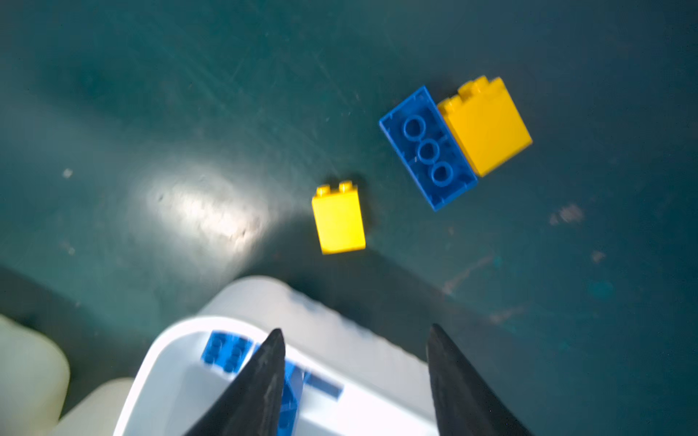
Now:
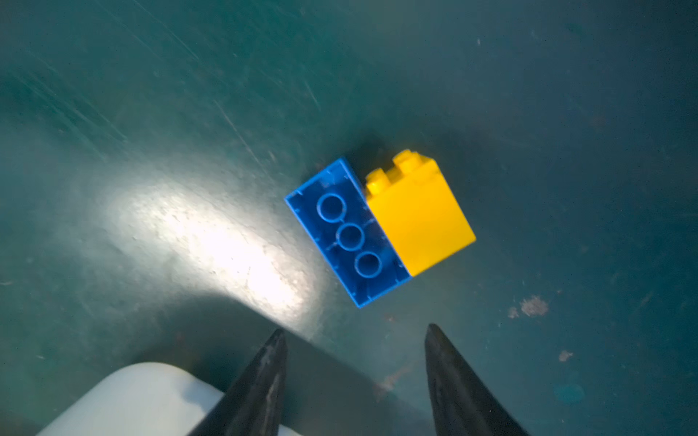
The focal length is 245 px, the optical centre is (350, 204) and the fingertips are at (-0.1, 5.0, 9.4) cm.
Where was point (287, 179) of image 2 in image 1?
[368, 115]
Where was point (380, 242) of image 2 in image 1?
[451, 155]
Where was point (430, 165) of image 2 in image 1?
[497, 82]
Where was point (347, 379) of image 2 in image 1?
[413, 286]
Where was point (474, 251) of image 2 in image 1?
[522, 167]
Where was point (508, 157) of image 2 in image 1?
[550, 84]
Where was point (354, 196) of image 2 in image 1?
[432, 117]
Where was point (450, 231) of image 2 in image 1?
[512, 134]
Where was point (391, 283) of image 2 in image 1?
[460, 186]
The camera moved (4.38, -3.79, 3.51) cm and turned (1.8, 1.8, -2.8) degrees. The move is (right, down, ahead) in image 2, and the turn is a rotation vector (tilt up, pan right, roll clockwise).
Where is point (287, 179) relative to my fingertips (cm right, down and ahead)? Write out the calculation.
Same point in image 1: (368, 115)
Lens distortion: small
With the camera's turn undone = (368, 115) rotated by (-1.8, -1.8, 2.8) degrees = (364, 125)
Parallax in x = 364 - 287 = 77 px
Pixels from centre = 364 - 350 = 14 px
Depth = (focal length * move right - pixels from centre * move ahead) / parallax = (245 * 4.38 - 14 * 3.51) / 77 = (1073.1 - 49.14) / 77 = 1023.96 / 77 = 13.3 cm
Right of the camera = (x - centre x) * depth / focal length = (287 - 350) * 13.3 / 245 = -3.4 cm
Down from the camera = (y - centre y) * depth / focal length = (179 - 204) * 13.3 / 245 = -1.4 cm
Offset = (right, down, depth) - fingertips = (-3.4, -1.4, 13.3) - (-0.1, 5.0, 9.4) = (-3.3, -6.4, 3.9) cm
If I closed now, would that point be between the fingertips? no
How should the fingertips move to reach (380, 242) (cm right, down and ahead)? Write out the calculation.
Same point in image 1: (451, 155)
Lens distortion: small, but non-square pixels can throw off triangulation
Estimated depth: about 11.9 cm
Right of the camera: about 1.4 cm
Down from the camera: about 1.7 cm
Offset = (right, down, depth) - fingertips = (1.4, 1.7, 11.9) - (-0.1, 5.0, 9.4) = (1.5, -3.3, 2.5) cm
If I closed now, would that point be between the fingertips? no
